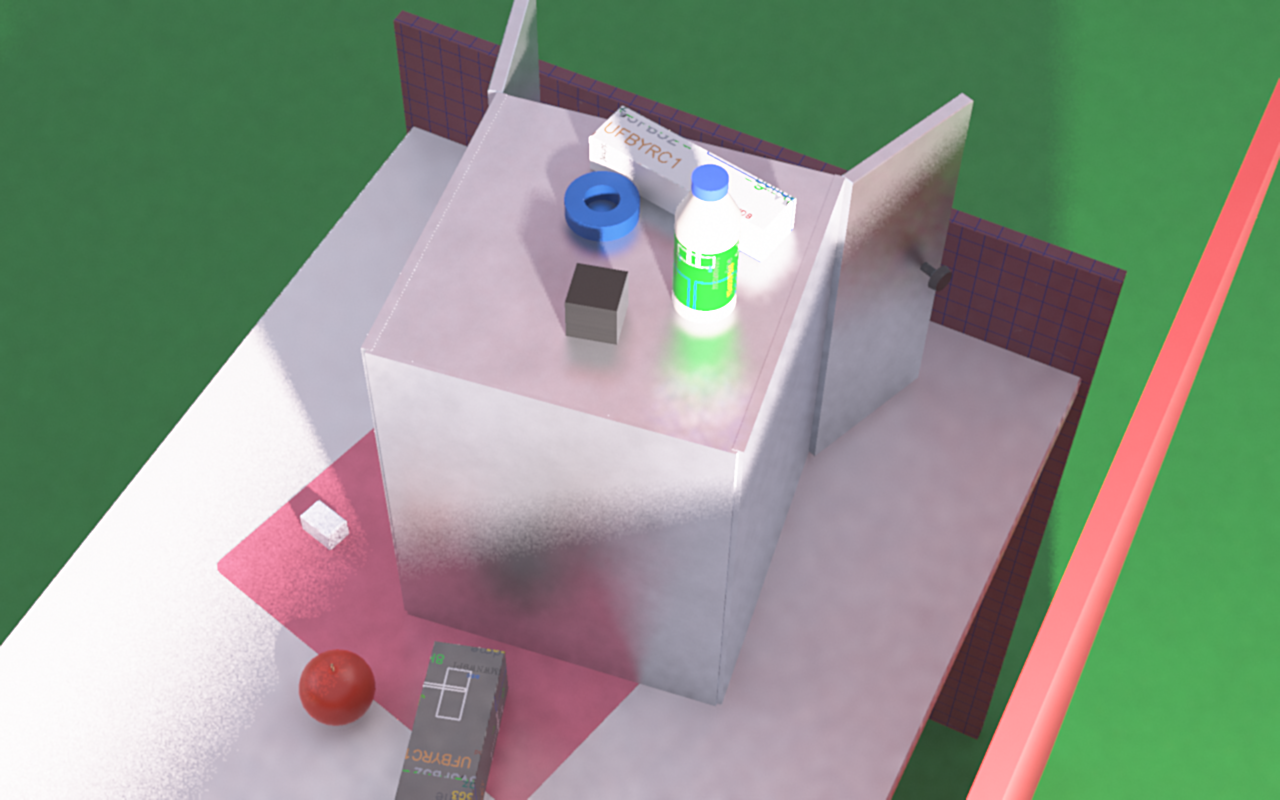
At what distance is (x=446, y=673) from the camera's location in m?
1.860

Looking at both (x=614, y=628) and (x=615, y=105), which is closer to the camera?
(x=614, y=628)

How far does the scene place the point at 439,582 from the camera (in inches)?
75.25

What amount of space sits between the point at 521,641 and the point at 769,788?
0.928ft

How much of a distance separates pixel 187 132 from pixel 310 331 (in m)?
1.488

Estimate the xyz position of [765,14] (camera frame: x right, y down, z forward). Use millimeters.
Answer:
(239, -733, 3764)

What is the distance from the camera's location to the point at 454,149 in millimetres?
2372

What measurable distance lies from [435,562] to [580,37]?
2.020 m

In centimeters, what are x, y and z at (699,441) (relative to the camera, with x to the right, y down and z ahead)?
(4.8, 3.3, 159.4)

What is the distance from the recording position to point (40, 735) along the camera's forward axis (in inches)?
74.84

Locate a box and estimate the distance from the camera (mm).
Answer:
[670,176], 1712 mm

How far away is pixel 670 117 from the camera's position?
2176 mm

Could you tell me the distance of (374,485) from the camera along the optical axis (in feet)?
6.816

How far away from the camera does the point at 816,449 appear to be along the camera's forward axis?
2.093 meters

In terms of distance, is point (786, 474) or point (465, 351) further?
point (786, 474)

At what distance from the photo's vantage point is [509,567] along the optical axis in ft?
6.053

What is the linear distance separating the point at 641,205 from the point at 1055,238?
1.833 m

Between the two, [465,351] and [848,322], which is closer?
[465,351]
